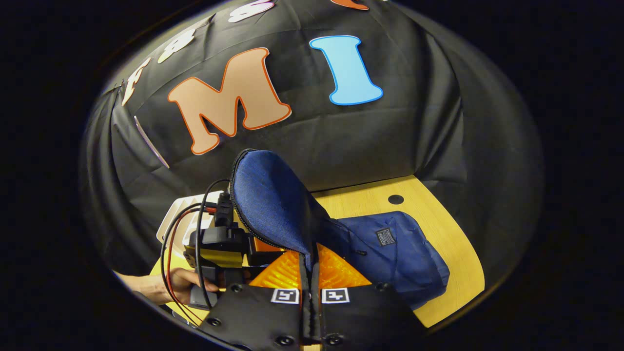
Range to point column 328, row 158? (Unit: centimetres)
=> 51.9 cm
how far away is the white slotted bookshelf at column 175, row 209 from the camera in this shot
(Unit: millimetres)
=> 491 mm
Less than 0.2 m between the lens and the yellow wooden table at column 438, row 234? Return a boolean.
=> false
